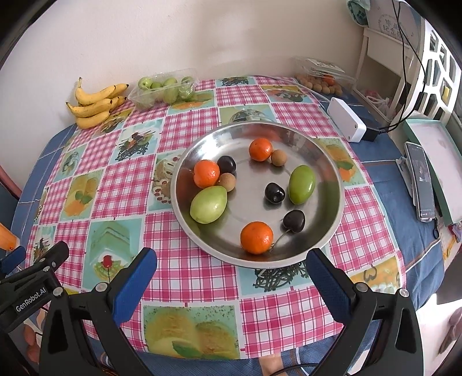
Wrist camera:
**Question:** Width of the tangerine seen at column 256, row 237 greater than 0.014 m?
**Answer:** Yes

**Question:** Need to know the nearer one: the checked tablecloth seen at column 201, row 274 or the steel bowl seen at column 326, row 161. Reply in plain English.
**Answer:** Between the checked tablecloth seen at column 201, row 274 and the steel bowl seen at column 326, row 161, the one more in the foreground is the checked tablecloth.

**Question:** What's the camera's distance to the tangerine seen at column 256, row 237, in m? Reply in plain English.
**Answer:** From where the picture was taken, the tangerine seen at column 256, row 237 is about 0.183 m away.

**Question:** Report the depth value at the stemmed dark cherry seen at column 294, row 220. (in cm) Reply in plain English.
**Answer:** The estimated depth of the stemmed dark cherry seen at column 294, row 220 from the camera is 20.2 cm.

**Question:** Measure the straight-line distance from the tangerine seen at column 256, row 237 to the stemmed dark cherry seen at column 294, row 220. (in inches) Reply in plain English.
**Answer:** Measured in 3D, the distance from the tangerine seen at column 256, row 237 to the stemmed dark cherry seen at column 294, row 220 is 2.1 in.

